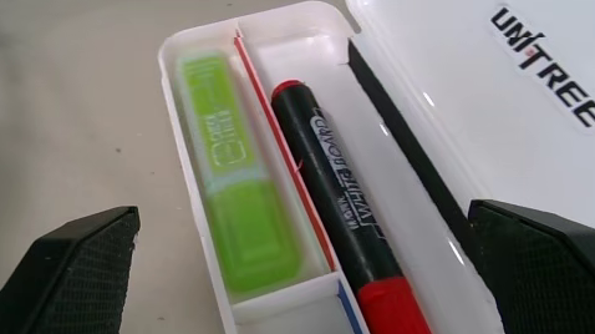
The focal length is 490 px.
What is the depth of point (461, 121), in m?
0.18
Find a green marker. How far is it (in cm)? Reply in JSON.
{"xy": [235, 188], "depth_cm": 18.2}
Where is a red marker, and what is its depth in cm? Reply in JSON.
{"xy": [356, 233], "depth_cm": 16.7}
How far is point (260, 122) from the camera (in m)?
0.21
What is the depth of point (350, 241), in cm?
16.6
